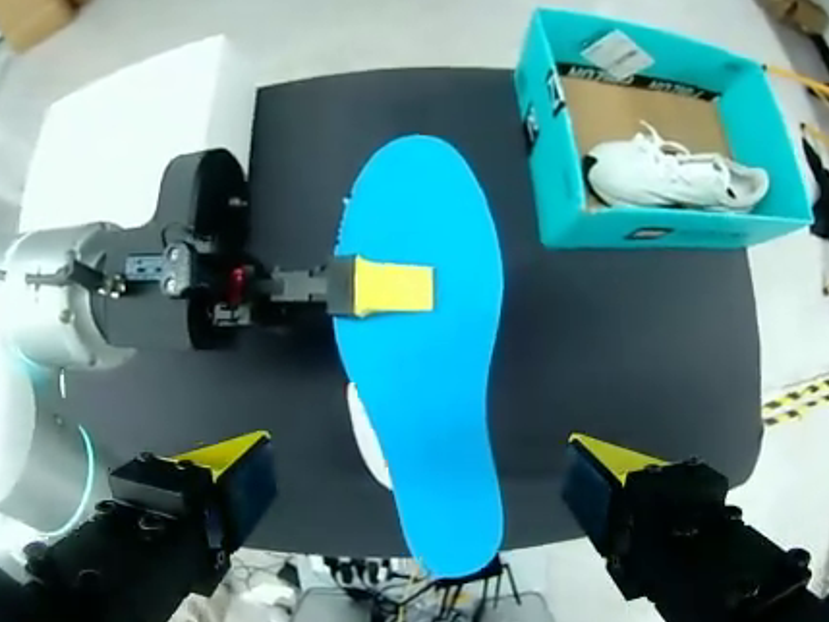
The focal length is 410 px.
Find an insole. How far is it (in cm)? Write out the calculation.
Position in the image: (426, 364)
Edge pixels: (341, 358), (492, 356)
Size in pixels = √((492 - 341)² + (358 - 356)²) = 151 px
True size ≈ 7.7 cm
Depth = focal length · true size / size in pixels = 410 · 7.7 / 151 = 20.9 cm
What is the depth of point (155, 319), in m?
0.175
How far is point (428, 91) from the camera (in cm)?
56.1
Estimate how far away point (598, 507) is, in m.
0.084
